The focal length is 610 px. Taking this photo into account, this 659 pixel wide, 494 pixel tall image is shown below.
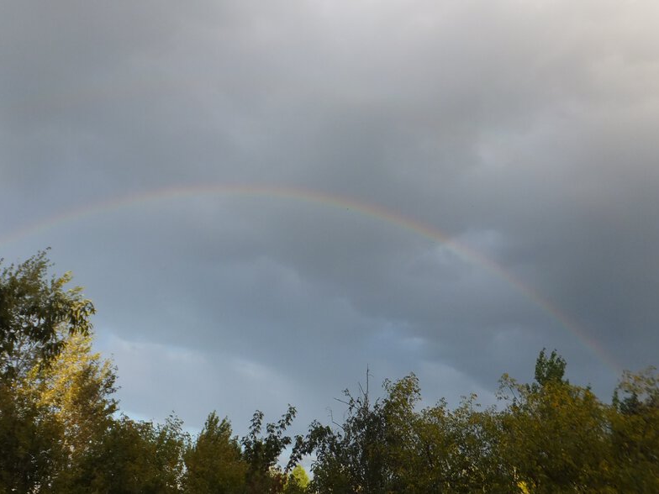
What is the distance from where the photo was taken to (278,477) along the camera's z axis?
34.8 meters

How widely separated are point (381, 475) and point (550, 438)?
450 inches

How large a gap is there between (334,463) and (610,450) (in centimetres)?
1551

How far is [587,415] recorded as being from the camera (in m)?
17.0

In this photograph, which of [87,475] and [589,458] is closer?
[589,458]

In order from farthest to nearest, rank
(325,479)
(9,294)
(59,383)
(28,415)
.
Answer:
(59,383), (325,479), (28,415), (9,294)

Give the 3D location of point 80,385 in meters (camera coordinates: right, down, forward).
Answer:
(-17.69, 9.81, 43.48)

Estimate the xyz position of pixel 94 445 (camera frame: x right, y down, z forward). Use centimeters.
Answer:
(-997, 843, 2601)

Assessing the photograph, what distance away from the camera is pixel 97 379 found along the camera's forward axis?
49598 millimetres

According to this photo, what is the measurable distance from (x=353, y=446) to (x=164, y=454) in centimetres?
903

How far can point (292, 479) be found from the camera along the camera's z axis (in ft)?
107

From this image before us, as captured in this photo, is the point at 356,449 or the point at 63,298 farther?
the point at 356,449

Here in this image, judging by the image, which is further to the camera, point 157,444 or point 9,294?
point 157,444

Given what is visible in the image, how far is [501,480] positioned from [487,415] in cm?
311

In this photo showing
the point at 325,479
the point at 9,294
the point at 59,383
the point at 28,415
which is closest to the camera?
the point at 9,294

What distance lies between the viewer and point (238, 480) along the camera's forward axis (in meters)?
30.0

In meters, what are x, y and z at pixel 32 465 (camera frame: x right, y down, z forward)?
(-10.44, 7.66, 21.51)

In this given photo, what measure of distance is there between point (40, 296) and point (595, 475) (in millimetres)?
15117

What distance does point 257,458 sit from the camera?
3297 cm

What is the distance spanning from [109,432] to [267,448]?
9.16m

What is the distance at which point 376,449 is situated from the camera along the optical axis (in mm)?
27363

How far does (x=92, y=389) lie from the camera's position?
4832 cm

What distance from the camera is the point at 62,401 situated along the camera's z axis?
39.0 metres
